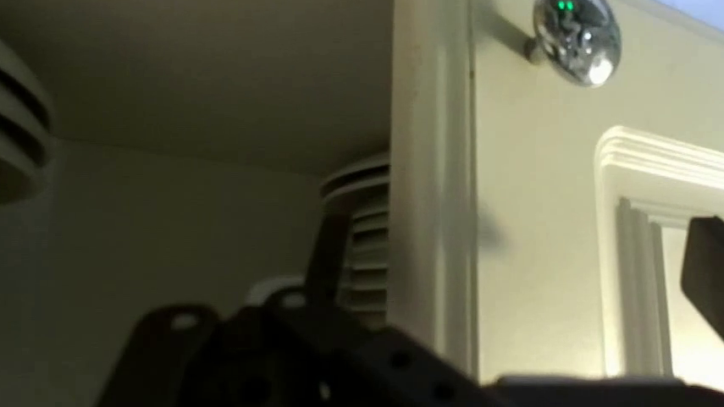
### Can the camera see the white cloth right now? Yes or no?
No

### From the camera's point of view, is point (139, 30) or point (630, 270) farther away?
My answer is point (139, 30).

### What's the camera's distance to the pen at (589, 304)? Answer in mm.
I can't find the pen in this picture.

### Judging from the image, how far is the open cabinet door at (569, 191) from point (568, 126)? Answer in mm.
Looks like 19 mm.

